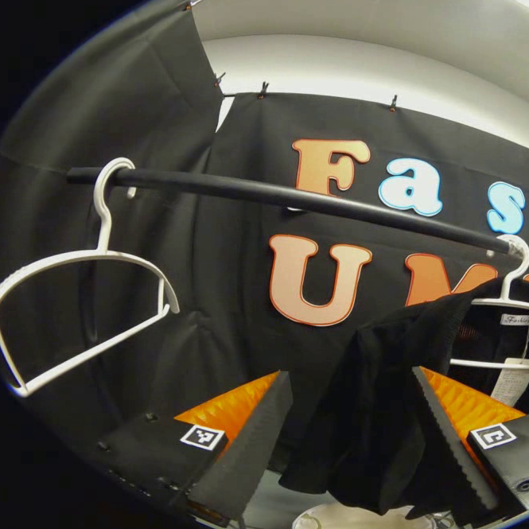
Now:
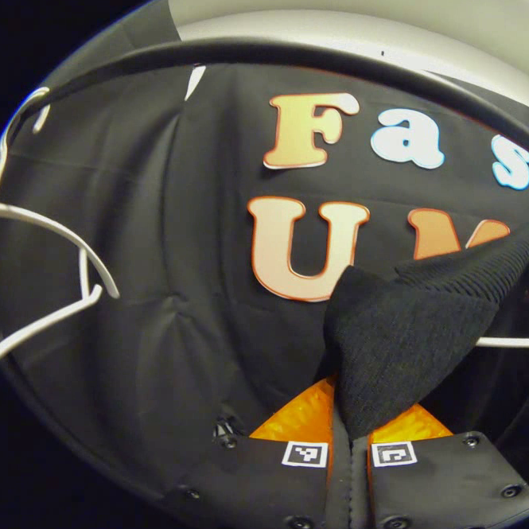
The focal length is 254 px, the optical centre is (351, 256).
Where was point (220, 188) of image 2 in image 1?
[245, 221]
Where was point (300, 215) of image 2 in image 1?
[313, 254]
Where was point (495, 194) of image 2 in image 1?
[487, 240]
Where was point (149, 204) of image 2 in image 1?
[183, 231]
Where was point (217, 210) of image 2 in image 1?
[241, 240]
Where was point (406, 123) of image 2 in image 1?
[411, 172]
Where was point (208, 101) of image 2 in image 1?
[236, 137]
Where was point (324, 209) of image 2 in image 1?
[334, 250]
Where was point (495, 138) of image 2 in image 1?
[492, 185]
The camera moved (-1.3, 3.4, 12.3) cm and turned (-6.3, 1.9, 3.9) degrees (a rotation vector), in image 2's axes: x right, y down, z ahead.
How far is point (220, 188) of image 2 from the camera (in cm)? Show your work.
Same point in image 1: (245, 221)
Lens distortion: too large to triangulate
Depth by eye ≈ 66.4 cm
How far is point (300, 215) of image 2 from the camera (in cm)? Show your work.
Same point in image 1: (313, 254)
Lens distortion: too large to triangulate
Depth by eye ≈ 64.4 cm
